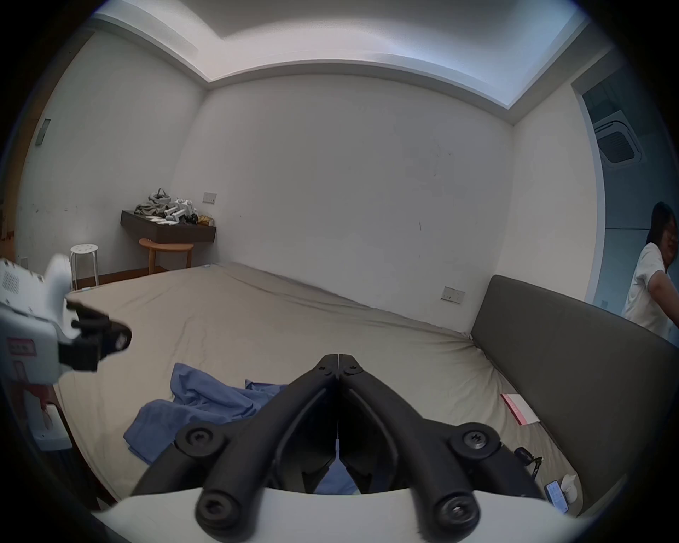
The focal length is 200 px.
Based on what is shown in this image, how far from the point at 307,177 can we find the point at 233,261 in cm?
92.8

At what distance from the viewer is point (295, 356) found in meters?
0.651

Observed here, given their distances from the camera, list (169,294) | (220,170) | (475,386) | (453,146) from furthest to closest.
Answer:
(220,170) > (453,146) > (169,294) > (475,386)

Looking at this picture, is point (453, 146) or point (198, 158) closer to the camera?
point (453, 146)

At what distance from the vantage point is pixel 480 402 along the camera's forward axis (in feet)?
1.775

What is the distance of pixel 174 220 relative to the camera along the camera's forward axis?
1165mm

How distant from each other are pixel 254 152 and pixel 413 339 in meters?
1.841

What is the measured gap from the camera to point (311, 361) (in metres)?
0.646

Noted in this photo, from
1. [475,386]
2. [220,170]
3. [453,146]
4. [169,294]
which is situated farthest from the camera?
[220,170]

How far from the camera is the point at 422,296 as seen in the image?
1.342m

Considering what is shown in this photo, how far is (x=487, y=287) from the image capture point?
1.238 metres

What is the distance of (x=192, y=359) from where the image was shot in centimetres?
44.7

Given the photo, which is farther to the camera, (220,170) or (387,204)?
(220,170)

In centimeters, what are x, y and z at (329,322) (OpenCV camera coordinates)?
(-5.4, 25.7, 99.4)

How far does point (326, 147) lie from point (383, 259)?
3.082 feet

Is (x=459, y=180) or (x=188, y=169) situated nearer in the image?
(x=459, y=180)

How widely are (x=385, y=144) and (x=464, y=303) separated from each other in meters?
1.303

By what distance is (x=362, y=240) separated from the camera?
136.4 centimetres

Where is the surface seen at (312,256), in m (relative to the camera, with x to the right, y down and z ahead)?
(-0.198, -0.114, 1.440)

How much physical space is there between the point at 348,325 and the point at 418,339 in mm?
407

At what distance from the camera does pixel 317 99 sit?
126.3 cm

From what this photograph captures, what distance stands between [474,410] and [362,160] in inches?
61.17

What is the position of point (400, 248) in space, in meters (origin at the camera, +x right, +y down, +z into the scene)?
(0.416, -0.159, 1.327)
